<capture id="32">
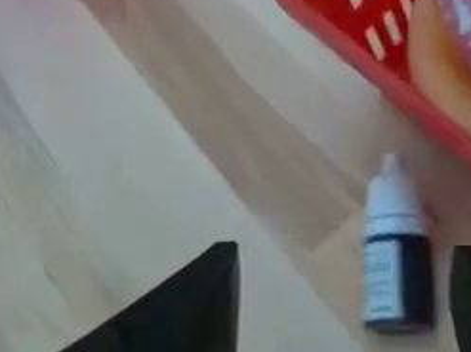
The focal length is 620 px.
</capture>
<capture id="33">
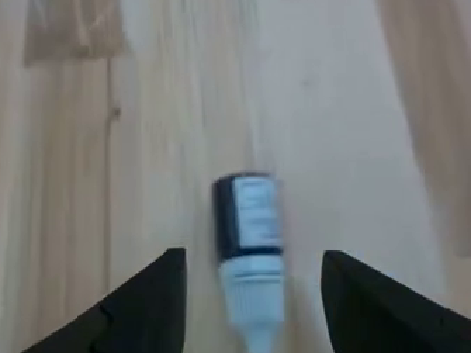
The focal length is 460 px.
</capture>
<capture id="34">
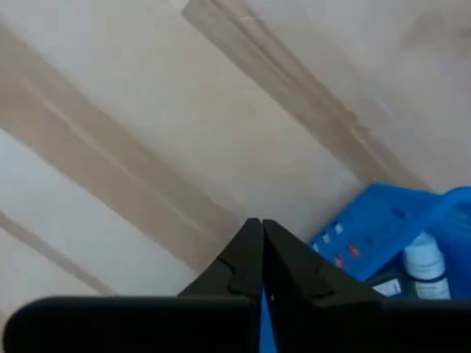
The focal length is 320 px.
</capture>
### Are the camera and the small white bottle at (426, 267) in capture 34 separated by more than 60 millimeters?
Yes.

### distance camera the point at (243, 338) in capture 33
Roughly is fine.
127 millimeters.

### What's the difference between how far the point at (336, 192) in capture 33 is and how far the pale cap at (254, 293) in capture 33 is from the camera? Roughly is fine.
24 millimeters.

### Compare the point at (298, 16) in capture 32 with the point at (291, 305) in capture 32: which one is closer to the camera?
The point at (298, 16) in capture 32.

